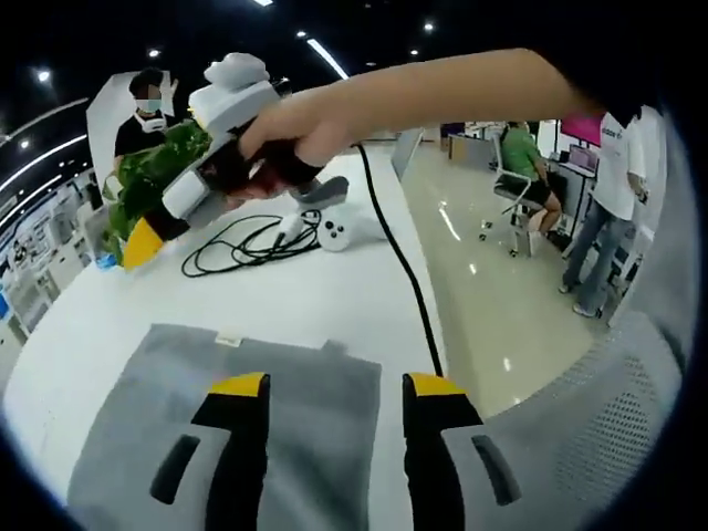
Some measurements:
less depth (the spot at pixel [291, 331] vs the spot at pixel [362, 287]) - the spot at pixel [291, 331]
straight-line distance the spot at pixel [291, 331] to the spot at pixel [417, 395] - 203 mm
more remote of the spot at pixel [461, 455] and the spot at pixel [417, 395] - the spot at pixel [417, 395]
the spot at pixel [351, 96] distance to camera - 122 mm
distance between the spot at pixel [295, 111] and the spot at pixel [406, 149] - 910 mm
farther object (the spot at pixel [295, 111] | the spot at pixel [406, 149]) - the spot at pixel [406, 149]
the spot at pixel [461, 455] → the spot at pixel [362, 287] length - 280 mm
